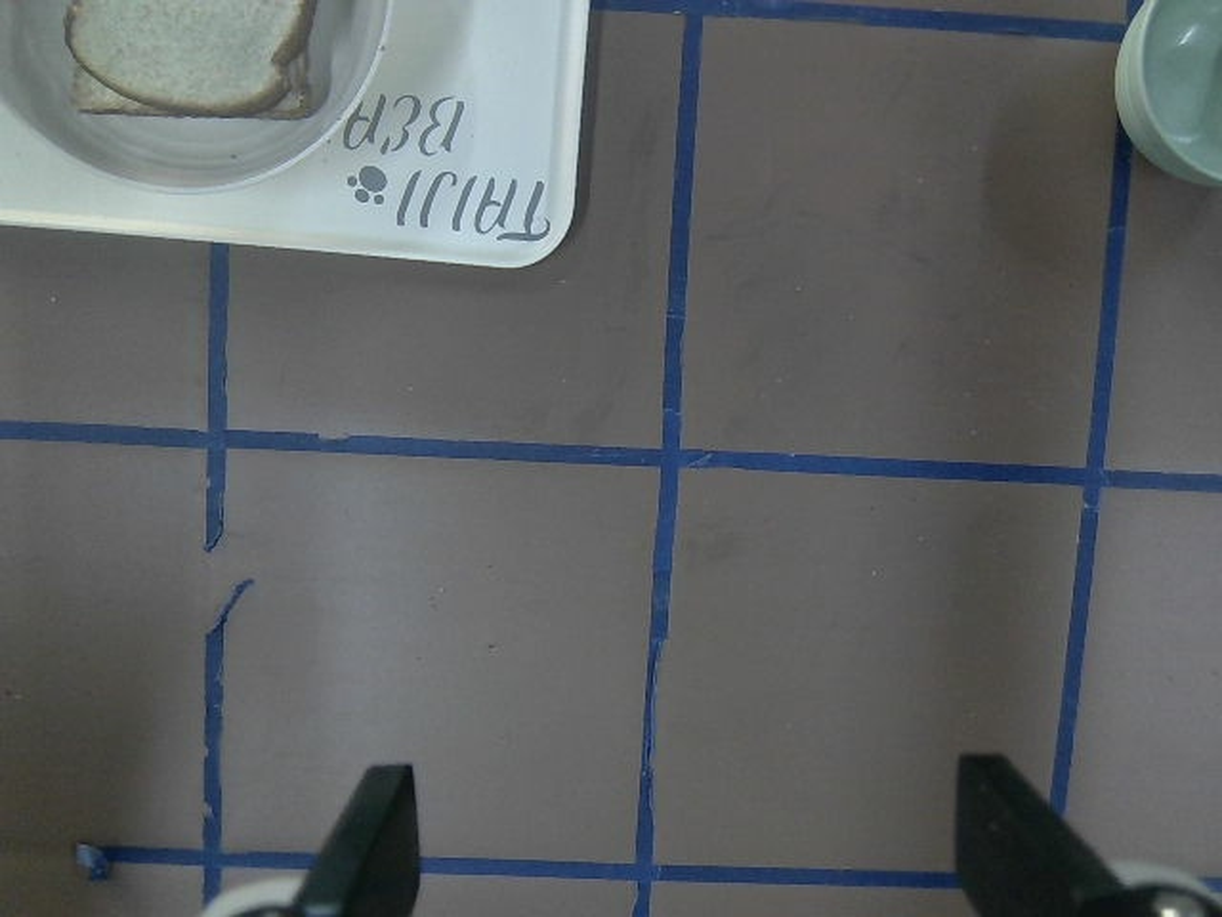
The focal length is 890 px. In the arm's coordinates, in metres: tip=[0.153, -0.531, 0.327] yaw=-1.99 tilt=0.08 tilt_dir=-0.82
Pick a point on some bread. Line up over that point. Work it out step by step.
Bread: pixel (210, 58)
Going straight down, the gripper lands at: (620, 543)
Offset right in the image ≈ -0.189 m
Offset up in the image ≈ 0.243 m
Image right, in the arm's axes = (cos(yaw), sin(yaw)) = (cos(-1.99), sin(-1.99)) = (-0.407, -0.913)
Image up, in the arm's axes = (-sin(yaw), cos(yaw)) = (0.913, -0.407)
Move = offset right × image right + offset up × image up = -0.189 × (-0.407, -0.913) + 0.243 × (0.913, -0.407) = (0.299, 0.074) m
New position = tip + move = (0.153, -0.531) + (0.299, 0.074) = (0.452, -0.457) m
Distance to move = √(0.299² + 0.074²) = 0.308 m
Lined up before moving (within 0.02 m)? 0.308 ≥ 0.02, so no
